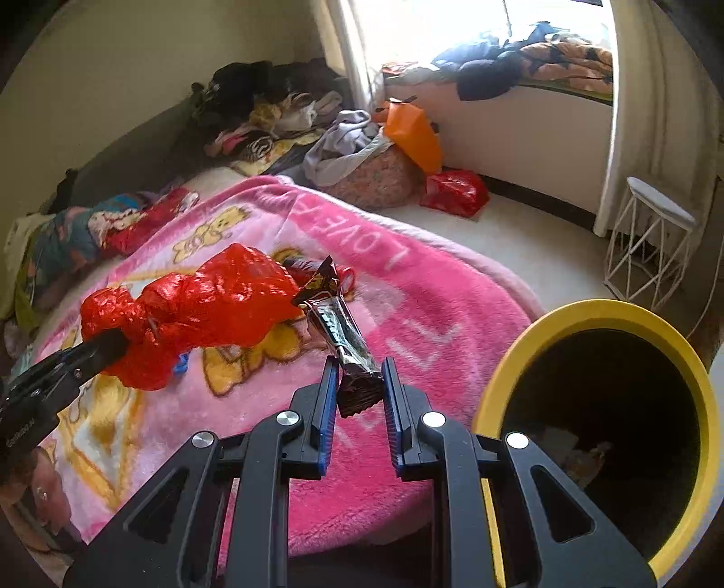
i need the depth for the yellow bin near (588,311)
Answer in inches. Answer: Approximately 7.4 in
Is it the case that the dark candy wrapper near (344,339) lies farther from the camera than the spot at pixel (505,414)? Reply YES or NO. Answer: NO
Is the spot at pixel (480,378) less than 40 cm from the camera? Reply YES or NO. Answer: YES
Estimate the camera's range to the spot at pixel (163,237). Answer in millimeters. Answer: Approximately 649 mm
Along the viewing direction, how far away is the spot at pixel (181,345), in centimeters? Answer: Approximately 13.6 cm
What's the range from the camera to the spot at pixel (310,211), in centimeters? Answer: Approximately 43.6 cm
